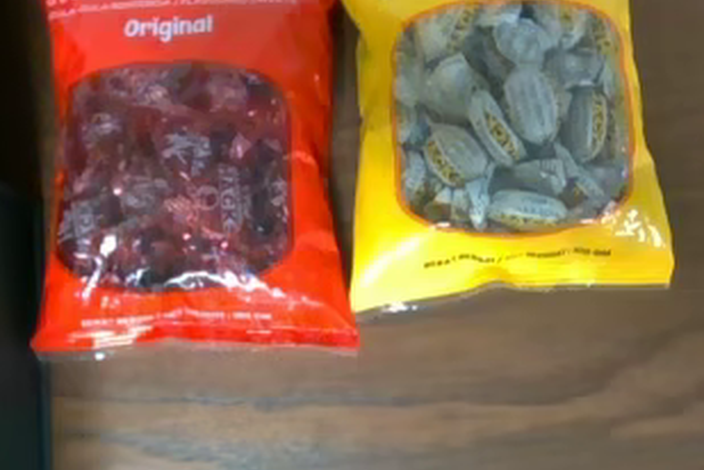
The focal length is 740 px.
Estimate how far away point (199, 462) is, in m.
0.267
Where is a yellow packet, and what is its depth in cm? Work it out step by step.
Location: (509, 197)
Edge pixels: (360, 99), (634, 68)
Size in pixels = √((634 − 360)² + (99 − 68)²) = 276 px
Actual size ≈ 9.1 cm
Distance = focal length × actual size / size in pixels = 740 × 9.1 / 276 = 24.4 cm
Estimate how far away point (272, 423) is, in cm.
26.7
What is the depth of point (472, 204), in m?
0.241
